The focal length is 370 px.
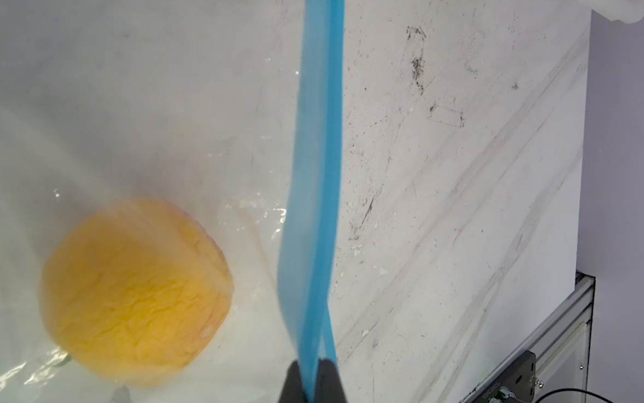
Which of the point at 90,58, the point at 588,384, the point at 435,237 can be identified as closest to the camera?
the point at 90,58

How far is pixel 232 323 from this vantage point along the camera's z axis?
22.5cm

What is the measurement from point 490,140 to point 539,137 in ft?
0.35

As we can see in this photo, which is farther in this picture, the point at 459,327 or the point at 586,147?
the point at 586,147

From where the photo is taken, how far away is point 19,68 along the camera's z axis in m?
0.14

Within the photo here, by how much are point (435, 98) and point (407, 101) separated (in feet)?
0.12

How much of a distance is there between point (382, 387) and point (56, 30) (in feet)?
1.06

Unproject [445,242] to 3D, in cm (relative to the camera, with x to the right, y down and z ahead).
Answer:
(11.4, 3.4, 34.8)

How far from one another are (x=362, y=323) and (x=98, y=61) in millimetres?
240

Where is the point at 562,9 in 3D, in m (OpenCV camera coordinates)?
(0.278, -0.208, 0.415)

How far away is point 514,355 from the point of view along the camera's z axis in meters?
0.48

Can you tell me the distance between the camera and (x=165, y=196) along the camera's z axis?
18.8 cm

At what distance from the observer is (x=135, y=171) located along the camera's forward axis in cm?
17.7

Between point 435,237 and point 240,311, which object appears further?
point 435,237

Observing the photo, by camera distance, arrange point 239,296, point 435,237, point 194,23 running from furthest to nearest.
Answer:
point 435,237 → point 239,296 → point 194,23

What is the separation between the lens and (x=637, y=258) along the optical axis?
56.4cm

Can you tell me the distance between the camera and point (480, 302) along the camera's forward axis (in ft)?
1.33

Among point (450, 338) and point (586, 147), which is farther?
point (586, 147)

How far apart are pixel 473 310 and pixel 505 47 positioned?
0.25 m

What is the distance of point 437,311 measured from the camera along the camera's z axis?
358 millimetres

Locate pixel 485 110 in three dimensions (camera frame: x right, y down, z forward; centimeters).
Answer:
(15.7, -8.2, 35.2)

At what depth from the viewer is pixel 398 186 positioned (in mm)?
294

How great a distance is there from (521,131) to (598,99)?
0.24 m
